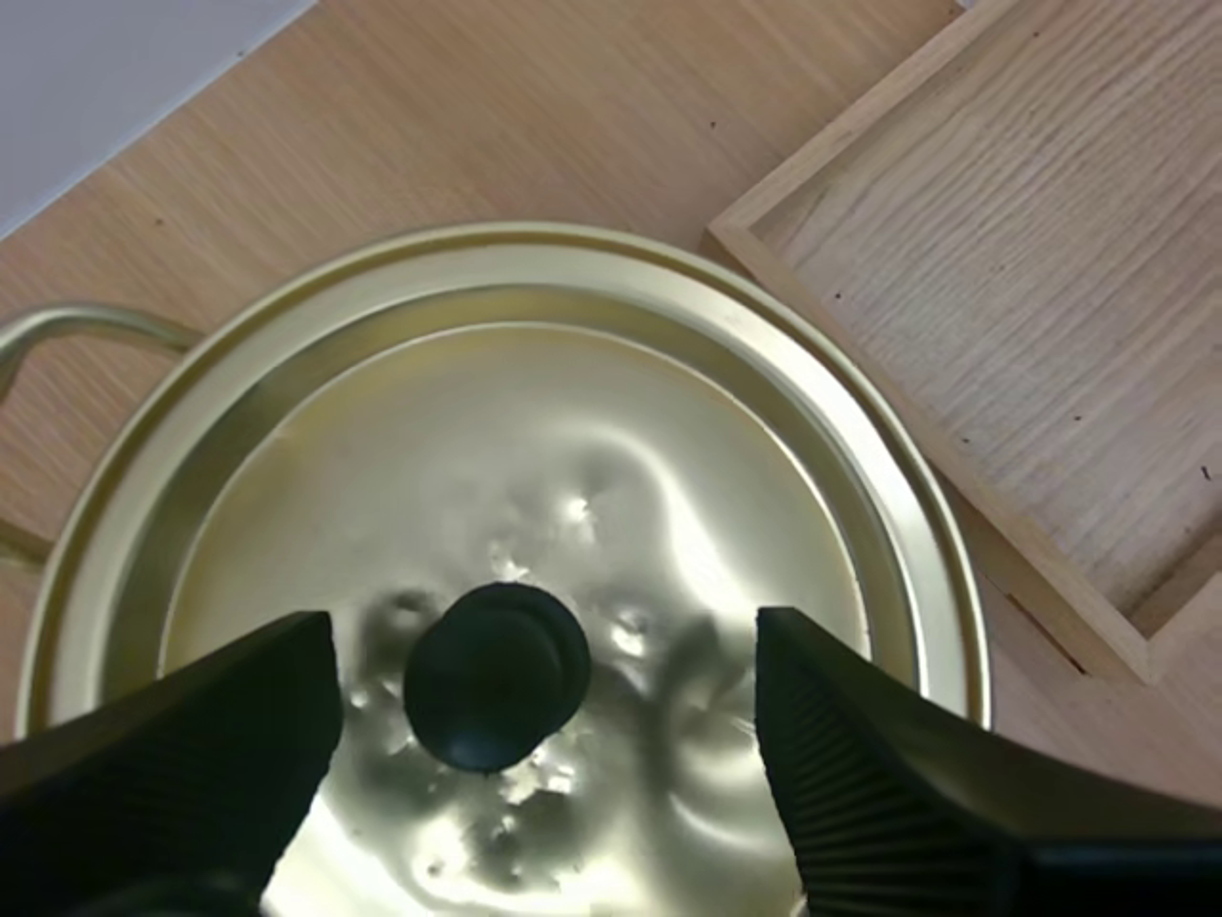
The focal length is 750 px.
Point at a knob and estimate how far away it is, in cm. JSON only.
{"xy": [499, 677], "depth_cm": 10.6}
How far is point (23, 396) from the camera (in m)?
0.216
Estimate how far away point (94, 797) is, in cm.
6.7
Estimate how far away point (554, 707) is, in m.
0.109
